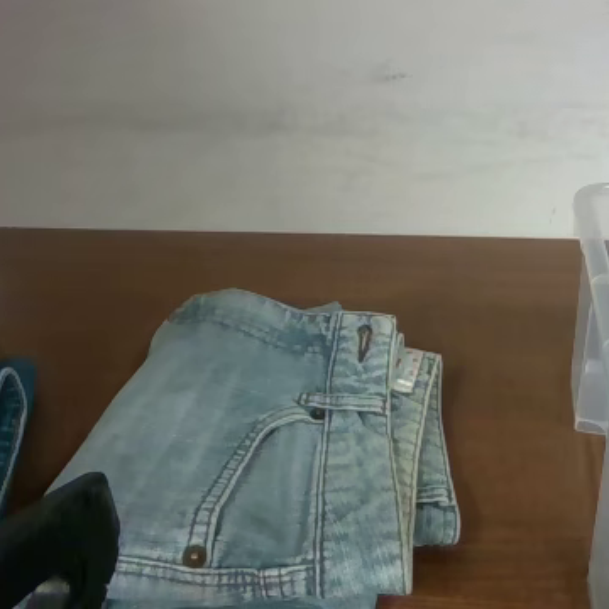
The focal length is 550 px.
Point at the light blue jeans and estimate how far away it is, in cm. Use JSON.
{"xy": [263, 449], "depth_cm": 29.7}
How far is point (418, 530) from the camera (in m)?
0.267
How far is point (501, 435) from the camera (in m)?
0.353
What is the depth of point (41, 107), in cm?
59.3
